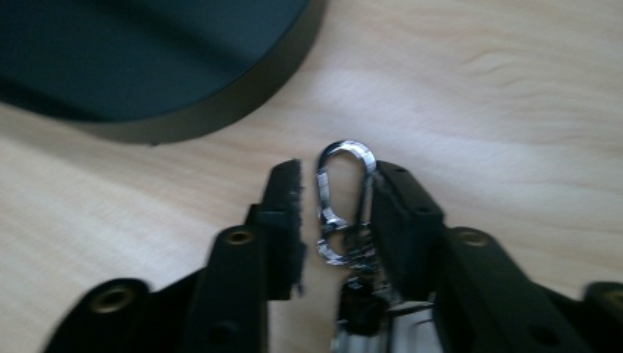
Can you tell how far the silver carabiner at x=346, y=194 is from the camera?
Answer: I'd estimate 12.6cm.
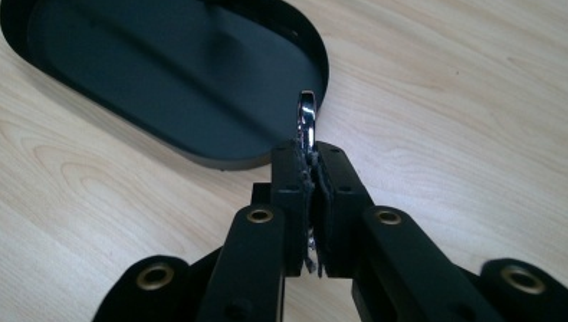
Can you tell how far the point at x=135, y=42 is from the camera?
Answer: I'd estimate 28.1cm.
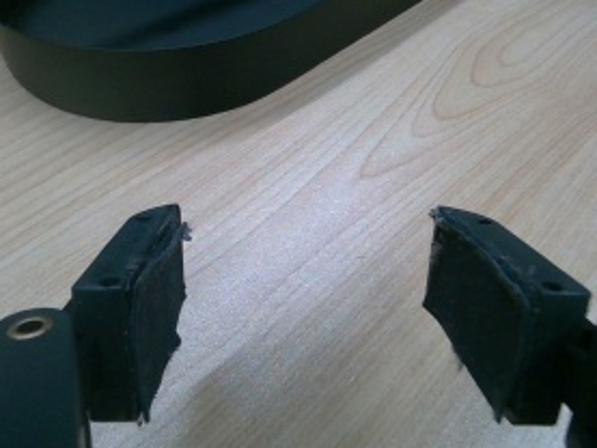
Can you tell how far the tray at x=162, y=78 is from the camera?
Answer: I'd estimate 16.0cm.
